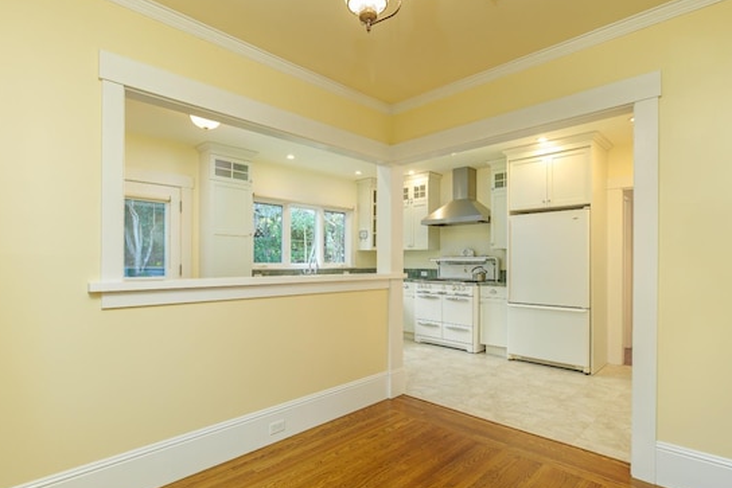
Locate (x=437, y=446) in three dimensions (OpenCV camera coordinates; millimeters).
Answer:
(498, 1406, 2501)

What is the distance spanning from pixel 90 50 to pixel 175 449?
86.8 inches

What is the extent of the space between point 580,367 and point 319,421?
3.09m

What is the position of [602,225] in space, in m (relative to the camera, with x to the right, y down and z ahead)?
(2.84, -0.22, 4.35)

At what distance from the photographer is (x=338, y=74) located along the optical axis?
2936 millimetres

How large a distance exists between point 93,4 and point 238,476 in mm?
2691

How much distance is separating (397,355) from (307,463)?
142 centimetres

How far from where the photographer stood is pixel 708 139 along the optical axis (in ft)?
6.34

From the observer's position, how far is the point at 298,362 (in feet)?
9.18

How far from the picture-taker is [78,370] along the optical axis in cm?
188

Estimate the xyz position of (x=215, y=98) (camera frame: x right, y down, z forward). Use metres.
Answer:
(-0.95, -0.91, 2.39)

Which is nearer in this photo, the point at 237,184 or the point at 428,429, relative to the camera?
the point at 428,429

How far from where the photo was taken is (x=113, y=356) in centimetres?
198

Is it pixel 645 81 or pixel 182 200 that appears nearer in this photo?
pixel 645 81

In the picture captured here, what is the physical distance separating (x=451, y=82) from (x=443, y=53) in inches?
17.7

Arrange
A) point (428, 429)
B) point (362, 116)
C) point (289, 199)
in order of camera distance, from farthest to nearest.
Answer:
point (289, 199) → point (362, 116) → point (428, 429)

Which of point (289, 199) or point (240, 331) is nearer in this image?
point (240, 331)

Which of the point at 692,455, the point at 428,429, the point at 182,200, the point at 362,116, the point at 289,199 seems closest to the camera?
the point at 692,455

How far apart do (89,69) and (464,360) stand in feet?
14.7

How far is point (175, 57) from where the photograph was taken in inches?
88.8

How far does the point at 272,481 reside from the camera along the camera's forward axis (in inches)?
83.1

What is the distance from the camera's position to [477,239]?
5764mm

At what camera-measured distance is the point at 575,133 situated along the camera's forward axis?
414 centimetres
